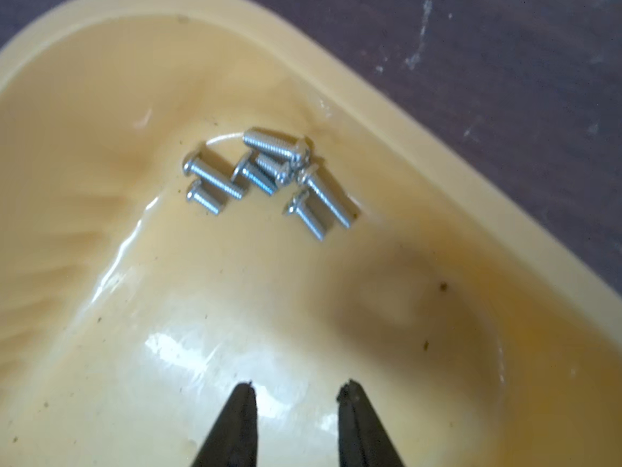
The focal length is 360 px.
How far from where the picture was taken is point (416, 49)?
0.118 metres

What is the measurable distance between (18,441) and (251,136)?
0.154 m

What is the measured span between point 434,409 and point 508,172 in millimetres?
77

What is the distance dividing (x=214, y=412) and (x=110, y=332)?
0.050m

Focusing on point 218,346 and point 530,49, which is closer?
point 530,49

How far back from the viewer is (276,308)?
0.433ft

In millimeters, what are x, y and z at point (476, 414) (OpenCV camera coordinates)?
(54, 55, 128)

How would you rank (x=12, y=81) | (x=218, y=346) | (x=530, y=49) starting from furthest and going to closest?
(x=218, y=346) → (x=530, y=49) → (x=12, y=81)

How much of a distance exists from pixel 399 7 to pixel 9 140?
0.384 feet

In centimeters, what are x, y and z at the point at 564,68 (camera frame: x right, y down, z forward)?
(7.9, -4.8, 11.5)

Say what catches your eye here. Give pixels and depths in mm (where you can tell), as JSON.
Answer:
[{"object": "storage box", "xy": [65, 70]}, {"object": "screws", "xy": [266, 175], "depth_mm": 124}]

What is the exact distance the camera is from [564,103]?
11.6cm

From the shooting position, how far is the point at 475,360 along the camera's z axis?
126 millimetres

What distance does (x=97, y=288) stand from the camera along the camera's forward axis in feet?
0.457

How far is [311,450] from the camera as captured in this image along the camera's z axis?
136mm

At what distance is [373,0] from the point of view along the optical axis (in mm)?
118

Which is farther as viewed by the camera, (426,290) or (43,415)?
(43,415)

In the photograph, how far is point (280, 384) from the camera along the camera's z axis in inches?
5.31
